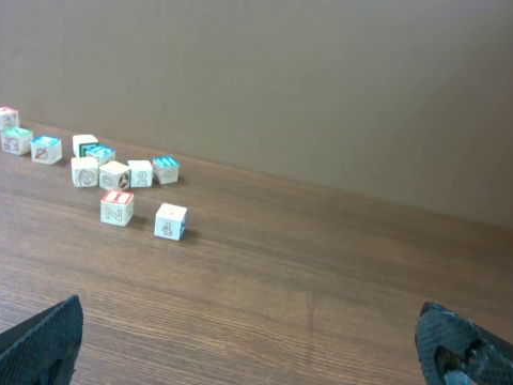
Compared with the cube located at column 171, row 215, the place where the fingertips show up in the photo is lower.
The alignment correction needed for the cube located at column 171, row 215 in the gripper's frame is 9.2 centimeters to the left and 11.9 centimeters down.
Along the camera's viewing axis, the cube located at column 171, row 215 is 39.8 centimeters out.
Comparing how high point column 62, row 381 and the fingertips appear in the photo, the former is lower.
